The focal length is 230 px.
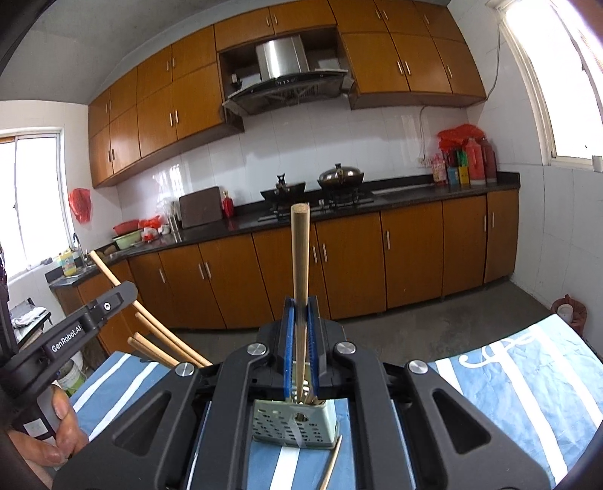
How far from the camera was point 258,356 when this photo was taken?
0.075m

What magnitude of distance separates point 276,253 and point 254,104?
1.075 meters

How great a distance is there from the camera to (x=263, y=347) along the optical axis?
0.080 meters

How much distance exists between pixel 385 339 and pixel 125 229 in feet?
7.511

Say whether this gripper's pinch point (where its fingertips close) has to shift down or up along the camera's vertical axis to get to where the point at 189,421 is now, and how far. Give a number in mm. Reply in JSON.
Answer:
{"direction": "down", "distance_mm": 18}

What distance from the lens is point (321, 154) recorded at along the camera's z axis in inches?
67.26

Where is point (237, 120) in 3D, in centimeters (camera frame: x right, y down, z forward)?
(-49.0, -95.9, 156.7)

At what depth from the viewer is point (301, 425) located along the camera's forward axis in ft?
0.712

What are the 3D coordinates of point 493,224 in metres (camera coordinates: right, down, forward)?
(1.288, -0.140, 1.170)

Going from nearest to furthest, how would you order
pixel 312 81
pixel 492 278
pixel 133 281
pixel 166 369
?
1. pixel 166 369
2. pixel 312 81
3. pixel 492 278
4. pixel 133 281

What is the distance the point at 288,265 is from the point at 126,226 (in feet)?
5.249

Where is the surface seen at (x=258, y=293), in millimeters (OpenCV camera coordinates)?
(-274, 310, 1455)

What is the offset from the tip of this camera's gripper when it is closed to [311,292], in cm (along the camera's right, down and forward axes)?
(6.2, 25.9, 129.6)

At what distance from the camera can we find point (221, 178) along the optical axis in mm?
1824

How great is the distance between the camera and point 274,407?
20.5cm

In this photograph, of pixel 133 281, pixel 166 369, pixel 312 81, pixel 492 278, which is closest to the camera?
pixel 166 369

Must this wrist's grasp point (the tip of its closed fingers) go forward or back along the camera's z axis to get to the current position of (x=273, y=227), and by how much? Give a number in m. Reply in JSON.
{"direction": "forward", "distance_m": 1.190}

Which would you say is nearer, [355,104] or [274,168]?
[355,104]

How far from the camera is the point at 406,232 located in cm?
126.4

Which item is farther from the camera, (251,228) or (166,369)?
(251,228)

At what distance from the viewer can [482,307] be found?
46.37 inches

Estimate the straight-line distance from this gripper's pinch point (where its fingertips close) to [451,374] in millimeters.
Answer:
363

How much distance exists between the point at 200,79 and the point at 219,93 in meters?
0.225

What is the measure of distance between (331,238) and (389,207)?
374mm

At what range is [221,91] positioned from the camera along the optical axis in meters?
1.281

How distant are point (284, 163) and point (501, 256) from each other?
1817 mm

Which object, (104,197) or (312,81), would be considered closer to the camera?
(312,81)
